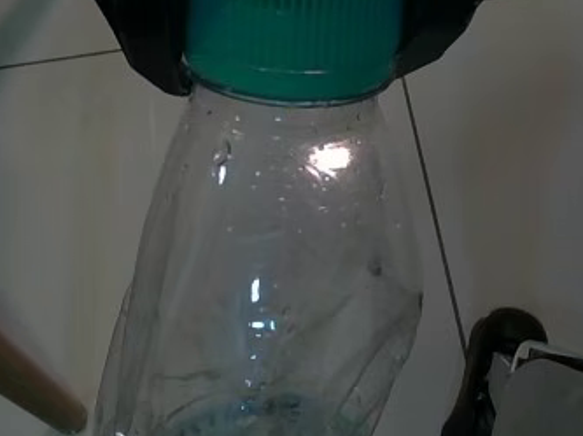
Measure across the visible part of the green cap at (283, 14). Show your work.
True size ~ 2.7 cm
Opposite edges: (190, 9), (399, 21)
Size in pixels = sqrt((399 - 190)**2 + (21 - 9)**2) = 209 px
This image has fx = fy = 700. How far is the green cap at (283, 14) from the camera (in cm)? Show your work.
Distance from the camera = focal length * true size / size in pixels = 700 * 2.7 / 209 = 9.0 cm
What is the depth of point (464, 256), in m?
0.596
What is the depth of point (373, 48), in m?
0.088
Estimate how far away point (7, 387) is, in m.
0.432
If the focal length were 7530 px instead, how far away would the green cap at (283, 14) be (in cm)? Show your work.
Distance from the camera = focal length * true size / size in pixels = 7530 * 2.7 / 209 = 97.3 cm
